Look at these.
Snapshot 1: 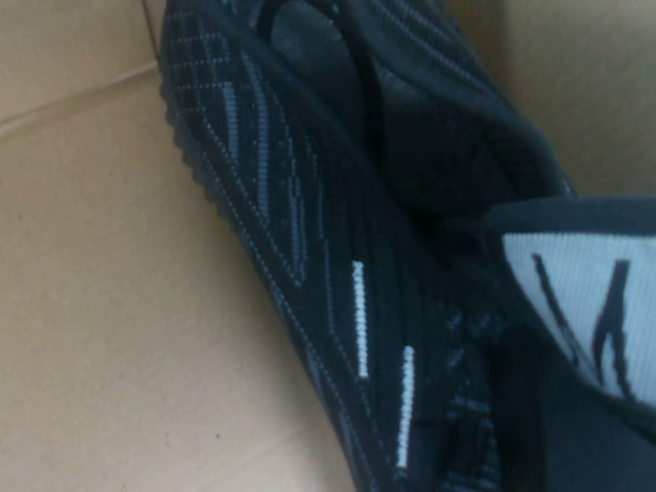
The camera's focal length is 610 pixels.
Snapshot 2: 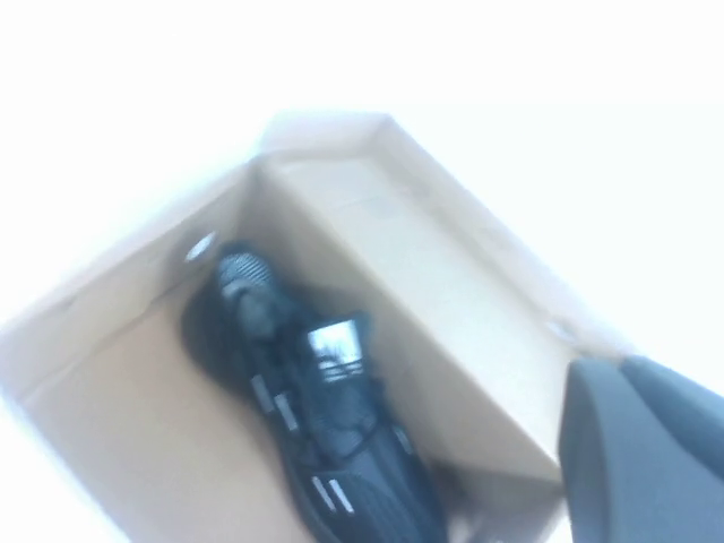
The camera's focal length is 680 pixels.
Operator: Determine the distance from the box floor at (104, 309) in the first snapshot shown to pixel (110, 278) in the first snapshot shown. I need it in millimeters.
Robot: about 11 millimeters
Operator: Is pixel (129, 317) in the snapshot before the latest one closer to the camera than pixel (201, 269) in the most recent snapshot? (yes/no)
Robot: yes
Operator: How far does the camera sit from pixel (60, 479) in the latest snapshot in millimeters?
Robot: about 462 millimeters
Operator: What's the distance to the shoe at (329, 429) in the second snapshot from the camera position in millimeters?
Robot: about 460 millimeters
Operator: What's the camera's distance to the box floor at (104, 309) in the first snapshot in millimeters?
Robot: about 219 millimeters
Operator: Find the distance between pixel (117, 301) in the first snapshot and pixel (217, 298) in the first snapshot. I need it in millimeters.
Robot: about 35 millimeters
